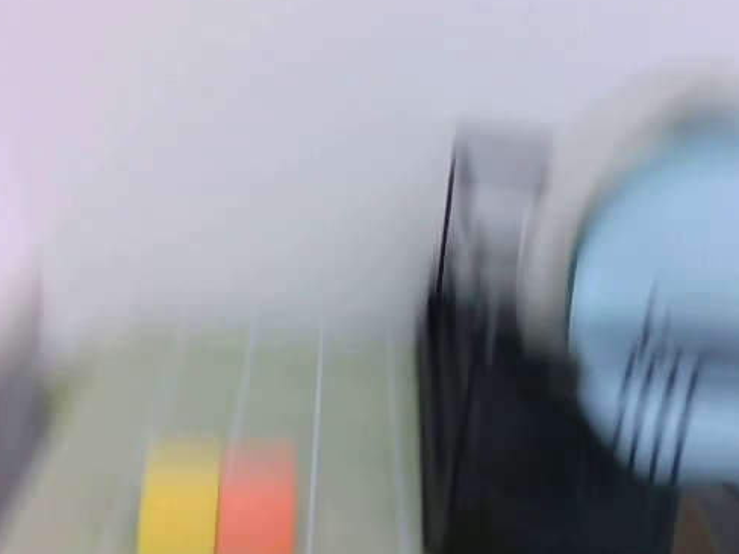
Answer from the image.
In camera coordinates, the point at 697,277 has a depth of 53 centimetres.
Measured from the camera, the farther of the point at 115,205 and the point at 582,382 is the point at 115,205.
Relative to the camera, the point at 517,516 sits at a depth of 46 centimetres.
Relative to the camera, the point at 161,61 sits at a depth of 65 centimetres.
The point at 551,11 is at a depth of 65 centimetres.
